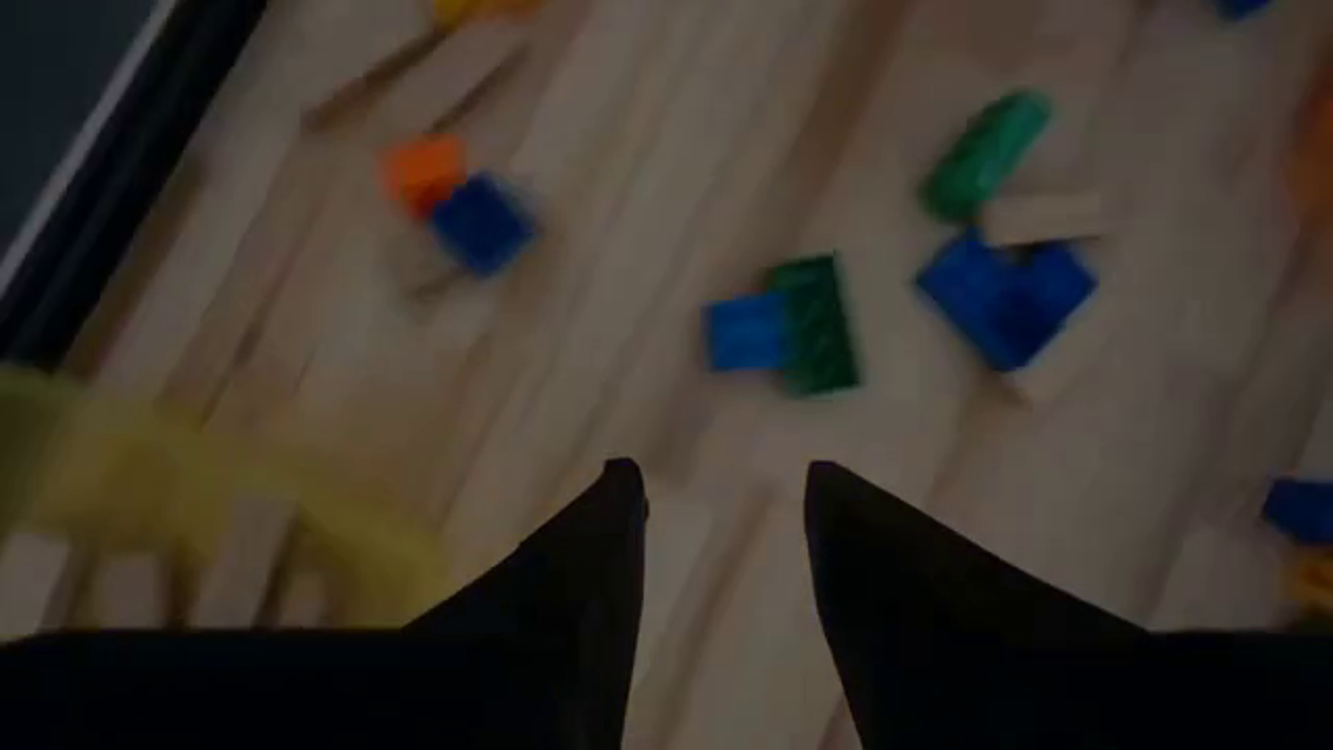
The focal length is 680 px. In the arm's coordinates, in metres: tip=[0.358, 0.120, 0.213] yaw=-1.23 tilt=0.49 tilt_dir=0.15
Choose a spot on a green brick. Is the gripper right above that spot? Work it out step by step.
Green brick: pixel (821, 371)
Going straight down, the gripper lands at: (648, 480)
Offset right in the picture ≈ 0.077 m
Offset up in the picture ≈ 0.049 m
Picture right, in the arm's axes = (cos(yaw), sin(yaw)) = (cos(-1.23), sin(-1.23)) = (0.334, -0.942)
Picture up, in the arm's axes = (-sin(yaw), cos(yaw)) = (0.942, 0.334)
Move = offset right × picture right + offset up × picture up = 0.077 × (0.334, -0.942) + 0.049 × (0.942, 0.334) = (0.072, -0.056) m
Target = tip + move = (0.358, 0.120) + (0.072, -0.056) = (0.430, 0.064) m
Length of the move = √(0.072² + (-0.056)²) = 0.091 m
Lined up (within 0.02 m)? 0.091 ≥ 0.02, so no
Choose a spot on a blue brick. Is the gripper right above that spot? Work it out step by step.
Blue brick: pixel (484, 226)
Going straight down, the gripper lands at: (648, 480)
Offset right in the picture ≈ -0.072 m
Offset up in the picture ≈ 0.105 m
Picture right, in the arm's axes = (cos(yaw), sin(yaw)) = (cos(-1.23), sin(-1.23)) = (0.334, -0.942)
Picture up, in the arm's axes = (-sin(yaw), cos(yaw)) = (0.942, 0.334)
Move = offset right × picture right + offset up × picture up = -0.072 × (0.334, -0.942) + 0.105 × (0.942, 0.334) = (0.075, 0.103) m
Target = tip + move = (0.358, 0.120) + (0.075, 0.103) = (0.433, 0.223) m
Length of the move = √(0.075² + 0.103²) = 0.127 m
Lined up (within 0.02 m)? 0.127 ≥ 0.02, so no
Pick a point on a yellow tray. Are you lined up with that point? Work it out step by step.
Yellow tray: pixel (117, 480)
Going straight down, the gripper lands at: (648, 480)
Offset right in the picture ≈ -0.232 m
Offset up in the picture ≈ 0.000 m
Picture right, in the arm's axes = (cos(yaw), sin(yaw)) = (cos(-1.23), sin(-1.23)) = (0.334, -0.942)
Picture up, in the arm's axes = (-sin(yaw), cos(yaw)) = (0.942, 0.334)
Move = offset right × picture right + offset up × picture up = -0.232 × (0.334, -0.942) + 0.000 × (0.942, 0.334) = (-0.077, 0.219) m
Target = tip + move = (0.358, 0.120) + (-0.077, 0.219) = (0.281, 0.339) m
Length of the move = √((-0.077)² + 0.219²) = 0.232 m
Lined up (within 0.02 m)? 0.232 ≥ 0.02, so no
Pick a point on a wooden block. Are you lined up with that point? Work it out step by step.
Wooden block: pixel (234, 586)
Going straight down, the gripper lands at: (648, 480)
Offset right in the picture ≈ -0.176 m
Offset up in the picture ≈ -0.045 m
Picture right, in the arm's axes = (cos(yaw), sin(yaw)) = (cos(-1.23), sin(-1.23)) = (0.334, -0.942)
Picture up, in the arm's axes = (-sin(yaw), cos(yaw)) = (0.942, 0.334)
Move = offset right × picture right + offset up × picture up = -0.176 × (0.334, -0.942) + (-0.045) × (0.942, 0.334) = (-0.101, 0.151) m
Target = tip + move = (0.358, 0.120) + (-0.101, 0.151) = (0.257, 0.271) m
Length of the move = √((-0.101)² + 0.151²) = 0.182 m
Lined up (within 0.02 m)? 0.182 ≥ 0.02, so no
